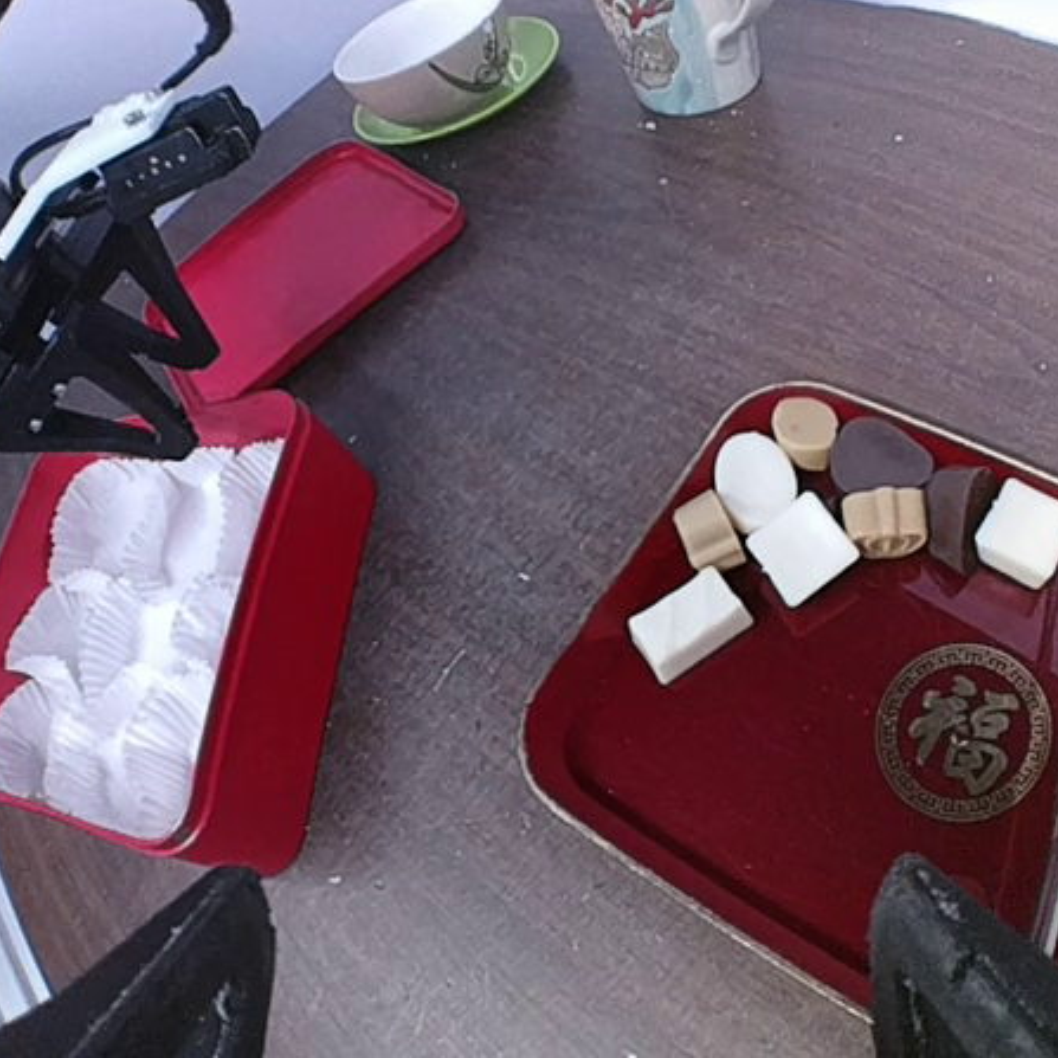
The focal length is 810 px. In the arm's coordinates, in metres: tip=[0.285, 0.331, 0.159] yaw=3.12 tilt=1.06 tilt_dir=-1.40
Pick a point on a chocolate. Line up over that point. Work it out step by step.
Chocolate: at (876, 455)
Going straight down, the gripper lands at: (732, 943)
Gap right in the picture ≈ 0.068 m
Gap up in the picture ≈ 0.143 m
Picture right, in the arm's axes = (cos(yaw), sin(yaw)) = (cos(3.12), sin(3.12)) = (-1.000, 0.022)
Picture up, in the arm's axes = (-sin(yaw), cos(yaw)) = (-0.022, -1.000)
Move = gap right * picture right + gap up * picture up = 0.068 * (-1.000, 0.022) + 0.143 * (-0.022, -1.000) = (-0.071, -0.142) m
Target = tip + move = (0.285, 0.331) + (-0.071, -0.142) = (0.214, 0.189) m
Distance to move = sqrt((-0.071)^2 + (-0.142)^2) = 0.159 m
Lined up before the move (within 0.02 m)? 0.159 >= 0.02, so no
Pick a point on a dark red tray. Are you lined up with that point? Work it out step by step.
Dark red tray: at (356, 218)
Going straight down, the gripper lands at: (732, 943)
Gap right in the picture ≈ -0.173 m
Gap up in the picture ≈ 0.395 m
Picture right, in the arm's axes = (cos(yaw), sin(yaw)) = (cos(3.12), sin(3.12)) = (-1.000, 0.022)
Picture up, in the arm's axes = (-sin(yaw), cos(yaw)) = (-0.022, -1.000)
Move = gap right * picture right + gap up * picture up = -0.173 * (-1.000, 0.022) + 0.395 * (-0.022, -1.000) = (0.164, -0.399) m
Target = tip + move = (0.285, 0.331) + (0.164, -0.399) = (0.449, -0.068) m
Distance to move = sqrt(0.164^2 + (-0.399)^2) = 0.431 m
Lined up (within 0.02 m)? 0.431 >= 0.02, so no
